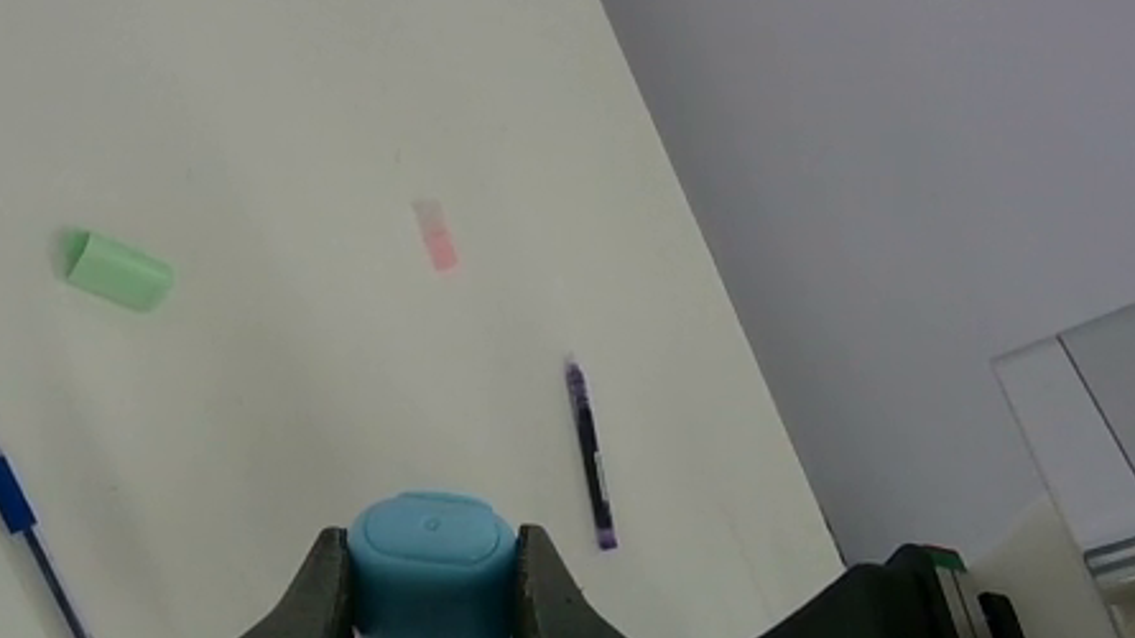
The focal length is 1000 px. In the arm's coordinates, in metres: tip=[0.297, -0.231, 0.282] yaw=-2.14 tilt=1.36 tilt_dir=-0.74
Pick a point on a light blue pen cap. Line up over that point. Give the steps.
Light blue pen cap: at (432, 570)
Spot straight below the gripper: (434, 550)
Error right in the image ≈ -0.008 m
Error up in the image ≈ -0.006 m
Image right, in the arm's axes = (cos(yaw), sin(yaw)) = (cos(-2.14), sin(-2.14)) = (-0.539, -0.842)
Image up, in the arm's axes = (-sin(yaw), cos(yaw)) = (0.842, -0.539)
Move = error right * image right + error up * image up = -0.008 * (-0.539, -0.842) + (-0.006) * (0.842, -0.539) = (-0.001, 0.010) m
Target = tip + move = (0.297, -0.231) + (-0.001, 0.010) = (0.296, -0.221) m
Length of the move = sqrt((-0.001)^2 + 0.010^2) = 0.010 m
Lined up before the move (within 0.02 m)? 0.010 < 0.02, so yes
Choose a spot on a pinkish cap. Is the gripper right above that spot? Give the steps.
Pinkish cap: at (434, 236)
Spot straight below the gripper: (434, 550)
Error right in the image ≈ 0.211 m
Error up in the image ≈ 0.290 m
Image right, in the arm's axes = (cos(yaw), sin(yaw)) = (cos(-2.14), sin(-2.14)) = (-0.539, -0.842)
Image up, in the arm's axes = (-sin(yaw), cos(yaw)) = (0.842, -0.539)
Move = error right * image right + error up * image up = 0.211 * (-0.539, -0.842) + 0.290 * (0.842, -0.539) = (0.130, -0.334) m
Target = tip + move = (0.297, -0.231) + (0.130, -0.334) = (0.427, -0.565) m
Length of the move = sqrt(0.130^2 + (-0.334)^2) = 0.358 m
Lined up (within 0.02 m)? 0.358 >= 0.02, so no
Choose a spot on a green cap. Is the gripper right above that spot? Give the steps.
Green cap: at (116, 269)
Spot straight below the gripper: (434, 550)
Error right in the image ≈ 0.027 m (measured parallel to the ground, though from here the point appears left of the landing spot)
Error up in the image ≈ 0.186 m
Image right, in the arm's axes = (cos(yaw), sin(yaw)) = (cos(-2.14), sin(-2.14)) = (-0.539, -0.842)
Image up, in the arm's axes = (-sin(yaw), cos(yaw)) = (0.842, -0.539)
Move = error right * image right + error up * image up = 0.027 * (-0.539, -0.842) + 0.186 * (0.842, -0.539) = (0.142, -0.123) m
Target = tip + move = (0.297, -0.231) + (0.142, -0.123) = (0.439, -0.354) m
Length of the move = sqrt(0.142^2 + (-0.123)^2) = 0.188 m
Lined up (within 0.02 m)? 0.188 >= 0.02, so no
